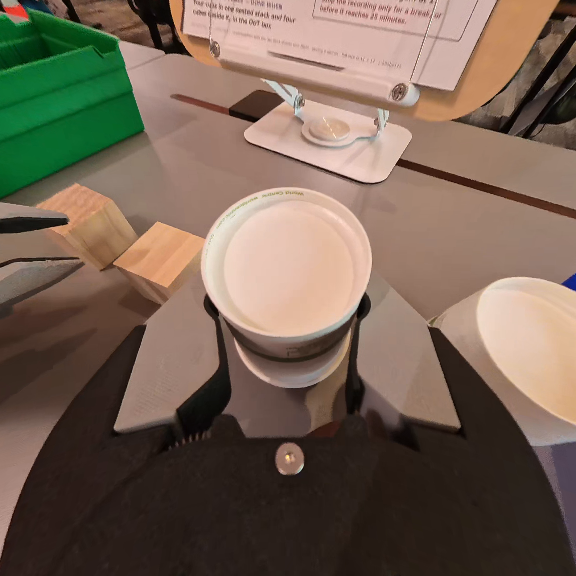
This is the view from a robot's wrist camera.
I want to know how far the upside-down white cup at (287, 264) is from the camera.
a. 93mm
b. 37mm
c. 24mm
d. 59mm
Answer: a.
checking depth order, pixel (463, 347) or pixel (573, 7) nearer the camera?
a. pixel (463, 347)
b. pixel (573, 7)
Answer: a.
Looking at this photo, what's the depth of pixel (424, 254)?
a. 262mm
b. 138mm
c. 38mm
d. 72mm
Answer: a.
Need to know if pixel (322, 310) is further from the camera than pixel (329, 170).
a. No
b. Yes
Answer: a.
